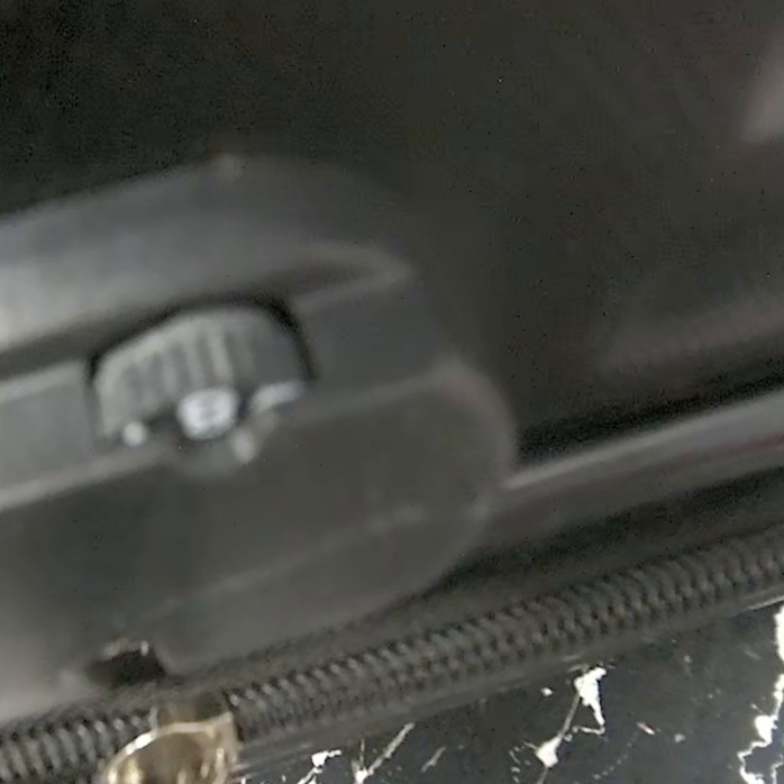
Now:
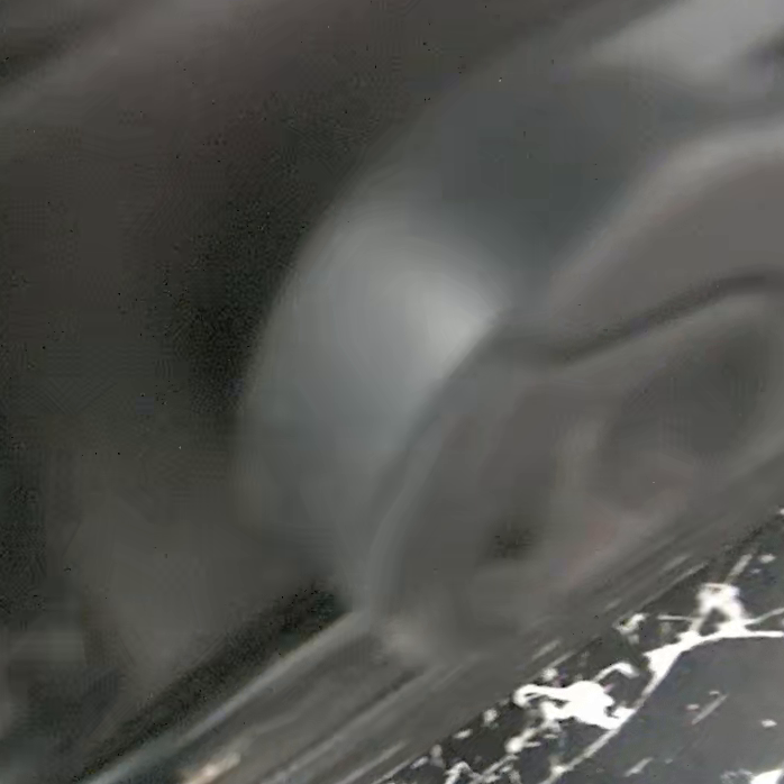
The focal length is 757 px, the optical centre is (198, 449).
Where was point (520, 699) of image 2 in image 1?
hidden
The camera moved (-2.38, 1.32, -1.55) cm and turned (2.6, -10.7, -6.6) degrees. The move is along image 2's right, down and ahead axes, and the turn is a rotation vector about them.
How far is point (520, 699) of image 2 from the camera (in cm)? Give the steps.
Same point in image 1: hidden, so can't triangulate
Depth ~ 18.3 cm
